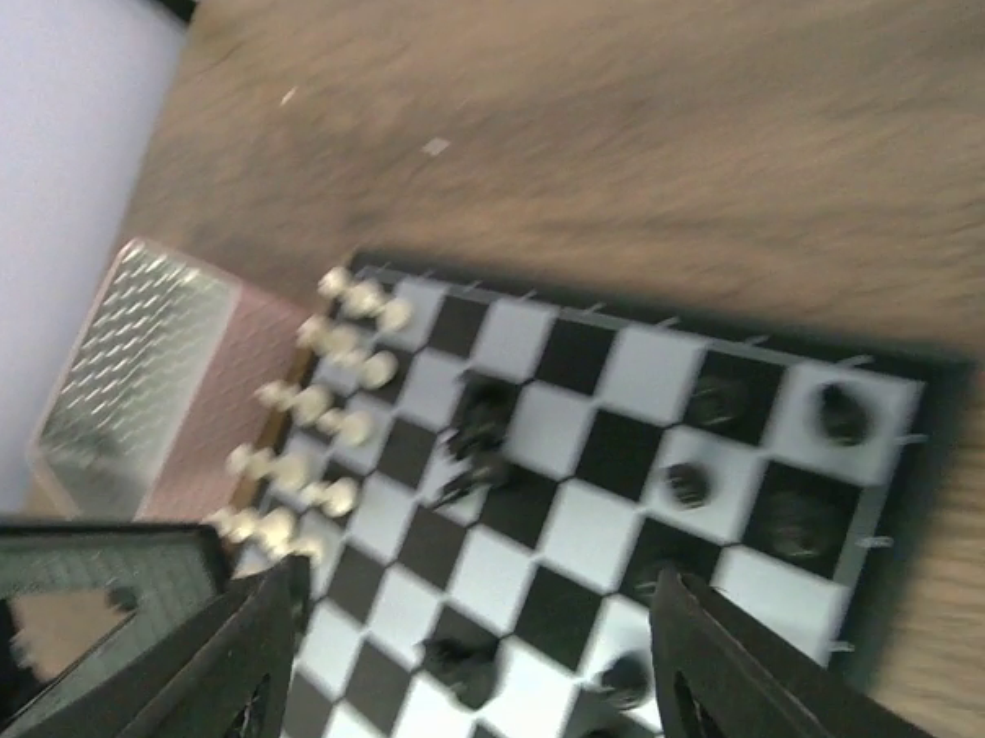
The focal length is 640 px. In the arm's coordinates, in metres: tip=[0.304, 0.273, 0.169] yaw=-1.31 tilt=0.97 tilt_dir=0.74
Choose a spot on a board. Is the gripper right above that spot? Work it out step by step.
Board: pixel (525, 567)
Spot straight below the gripper: (727, 630)
Offset right in the picture: about -0.066 m
Offset up in the picture: about 0.023 m
Picture right, in the arm's axes = (cos(yaw), sin(yaw)) = (cos(-1.31), sin(-1.31)) = (0.258, -0.966)
Picture up, in the arm's axes = (-sin(yaw), cos(yaw)) = (0.966, 0.258)
Move = offset right * picture right + offset up * picture up = -0.066 * (0.258, -0.966) + 0.023 * (0.966, 0.258) = (0.005, 0.070) m
Goal = tip + move = (0.304, 0.273) + (0.005, 0.070) = (0.309, 0.343) m
Length of the move = sqrt(0.005^2 + 0.070^2) = 0.070 m
Lined up (within 0.02 m)? 0.070 >= 0.02, so no
